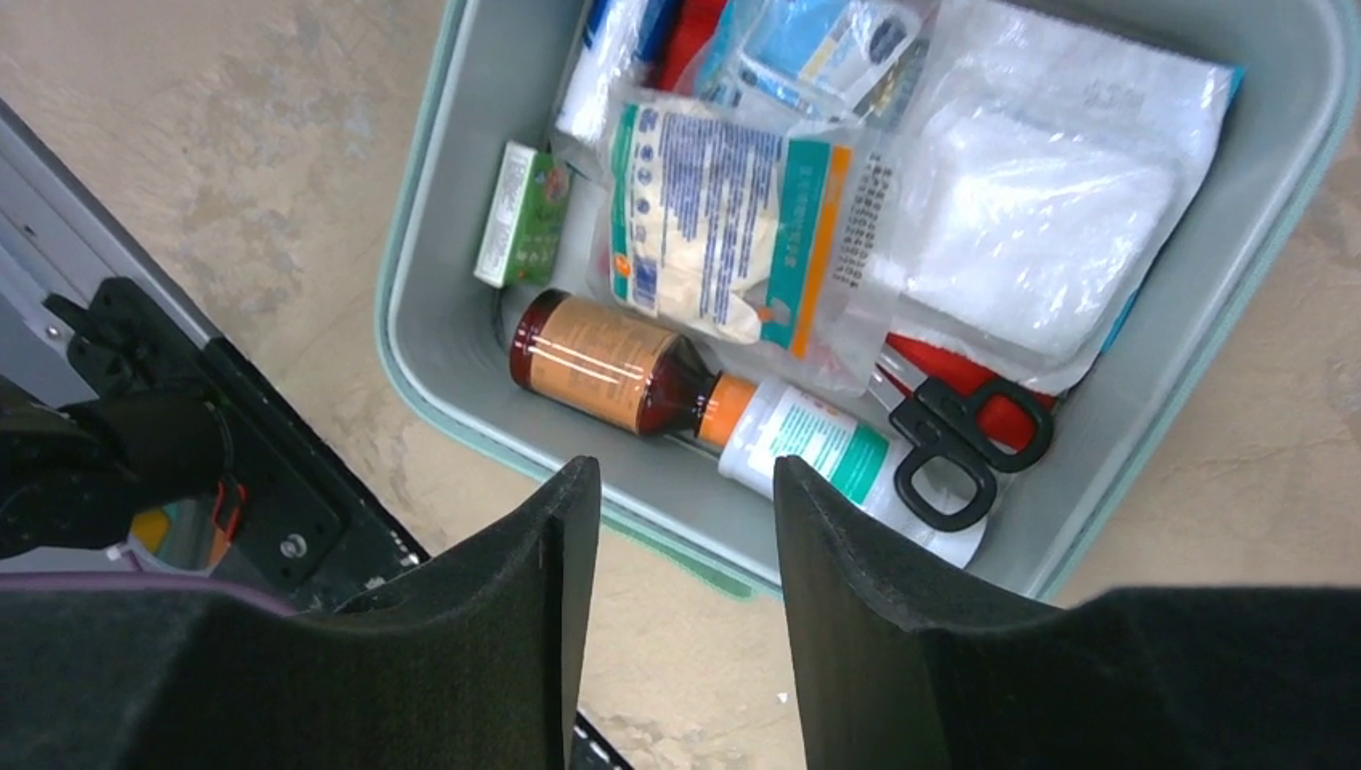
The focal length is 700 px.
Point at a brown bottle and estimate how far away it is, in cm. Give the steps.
Location: (612, 364)
Edges: (517, 326), (738, 417)
Span in pixels = sqrt((738 - 517)^2 + (417 - 326)^2) = 239 px
Real span: about 9.6 cm
Distance from the camera = focal length * real span / span in pixels = 700 * 9.6 / 239 = 28.1 cm
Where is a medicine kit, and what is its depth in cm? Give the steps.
Location: (1188, 140)
Edges: (377, 298), (1247, 298)
Span in pixels = 1247 - 377 = 870 px
Real span: about 27.4 cm
Distance from the camera = focal length * real span / span in pixels = 700 * 27.4 / 870 = 22.0 cm
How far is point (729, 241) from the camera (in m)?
0.259
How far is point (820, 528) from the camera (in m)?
0.100
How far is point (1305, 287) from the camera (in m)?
0.248
